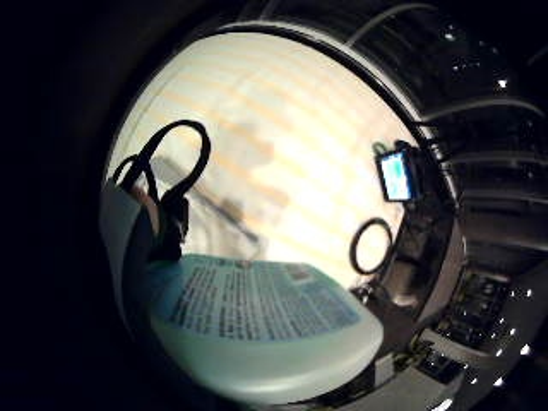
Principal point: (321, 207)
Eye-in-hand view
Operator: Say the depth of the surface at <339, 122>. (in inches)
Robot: 11.1in.
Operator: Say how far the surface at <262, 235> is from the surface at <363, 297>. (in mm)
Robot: 324mm.
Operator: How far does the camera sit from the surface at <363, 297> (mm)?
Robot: 337mm.
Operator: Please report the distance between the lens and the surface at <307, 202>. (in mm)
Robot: 263mm.
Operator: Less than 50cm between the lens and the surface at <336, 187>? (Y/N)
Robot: Y.
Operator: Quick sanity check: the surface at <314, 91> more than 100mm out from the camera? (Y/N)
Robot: Y.
